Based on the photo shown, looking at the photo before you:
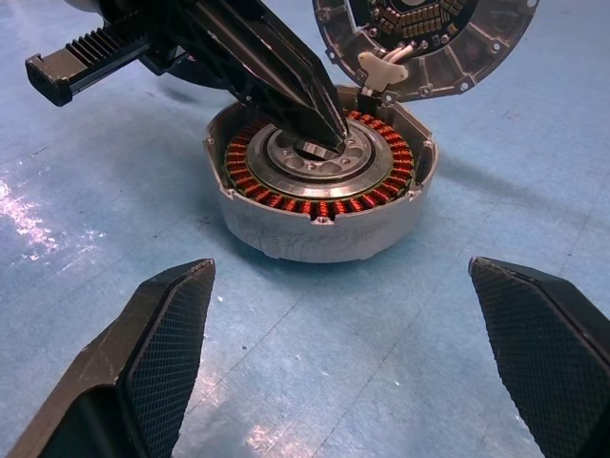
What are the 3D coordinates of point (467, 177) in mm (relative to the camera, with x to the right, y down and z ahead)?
(86, -25, 194)

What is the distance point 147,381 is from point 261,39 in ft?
0.382

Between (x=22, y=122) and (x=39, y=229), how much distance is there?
99 mm

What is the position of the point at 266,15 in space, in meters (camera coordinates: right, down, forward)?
(-0.013, -0.079, 0.141)

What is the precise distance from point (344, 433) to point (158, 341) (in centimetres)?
7.3

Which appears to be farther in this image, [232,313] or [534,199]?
[534,199]

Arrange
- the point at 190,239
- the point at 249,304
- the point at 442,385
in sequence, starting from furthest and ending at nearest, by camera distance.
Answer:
the point at 190,239 → the point at 249,304 → the point at 442,385

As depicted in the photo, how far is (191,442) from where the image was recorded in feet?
0.368

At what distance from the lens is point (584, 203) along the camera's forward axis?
0.182 metres

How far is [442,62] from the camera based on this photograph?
0.162 meters

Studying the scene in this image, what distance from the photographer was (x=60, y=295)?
145mm

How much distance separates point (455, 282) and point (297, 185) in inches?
2.89

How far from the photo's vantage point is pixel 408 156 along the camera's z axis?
161mm

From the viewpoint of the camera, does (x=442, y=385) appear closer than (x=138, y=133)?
Yes

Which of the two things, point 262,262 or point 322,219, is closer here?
point 322,219

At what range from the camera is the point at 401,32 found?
16.6 centimetres

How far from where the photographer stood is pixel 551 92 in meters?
0.251

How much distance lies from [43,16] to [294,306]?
0.373 metres

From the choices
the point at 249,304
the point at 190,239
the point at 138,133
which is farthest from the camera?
the point at 138,133

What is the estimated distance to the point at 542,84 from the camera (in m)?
0.258

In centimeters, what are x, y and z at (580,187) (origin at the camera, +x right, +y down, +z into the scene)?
(14.2, -2.0, 19.0)

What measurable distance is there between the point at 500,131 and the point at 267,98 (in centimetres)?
15.3

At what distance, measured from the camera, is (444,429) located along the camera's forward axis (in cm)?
11.4
